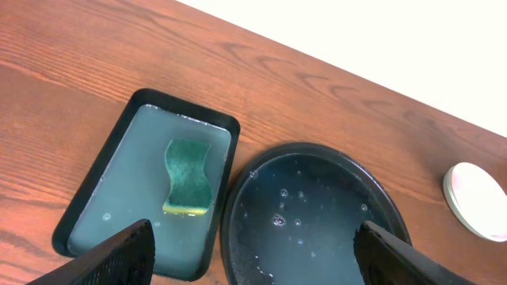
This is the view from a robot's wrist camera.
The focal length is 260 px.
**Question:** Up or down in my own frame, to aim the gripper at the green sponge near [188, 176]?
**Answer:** down

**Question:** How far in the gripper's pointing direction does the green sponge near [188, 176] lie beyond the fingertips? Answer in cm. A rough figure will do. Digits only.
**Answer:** 26

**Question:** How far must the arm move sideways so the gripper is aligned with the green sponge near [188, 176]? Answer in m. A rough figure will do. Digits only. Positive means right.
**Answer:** -0.10

